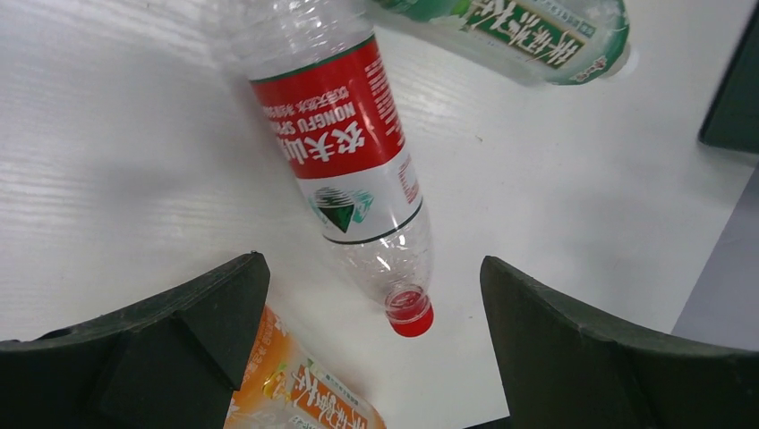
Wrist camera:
In a nearest-first ordering of the red cap at x=412, y=317 and the bottle at x=302, y=40 by distance from the camera, would placing the bottle at x=302, y=40 first be correct or wrong?
Correct

If this picture were rotated 90 degrees counterclockwise, which of the bottle at x=302, y=40 or the red cap at x=412, y=317 would be further left?
The bottle

To make the bottle at x=302, y=40 as far from the camera as the red cap at x=412, y=317, which way would the bottle at x=302, y=40 need to move, toward the camera or away from the camera?
Away from the camera

